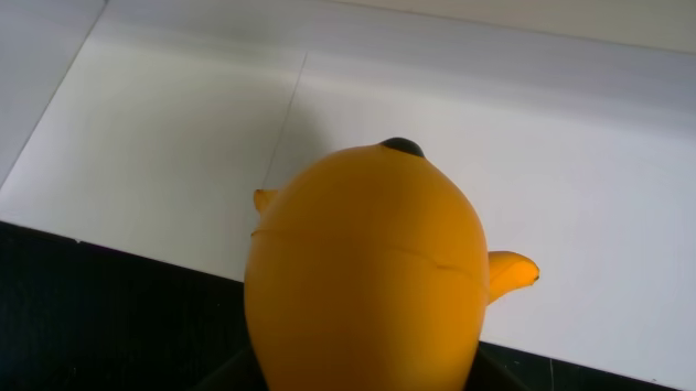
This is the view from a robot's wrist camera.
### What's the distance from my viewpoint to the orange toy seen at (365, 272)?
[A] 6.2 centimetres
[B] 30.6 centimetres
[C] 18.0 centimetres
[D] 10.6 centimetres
[A]

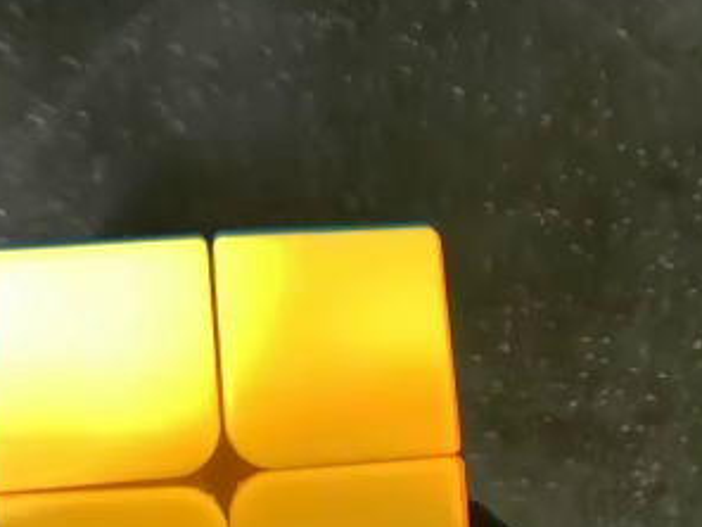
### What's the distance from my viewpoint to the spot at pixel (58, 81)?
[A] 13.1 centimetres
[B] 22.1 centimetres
[A]

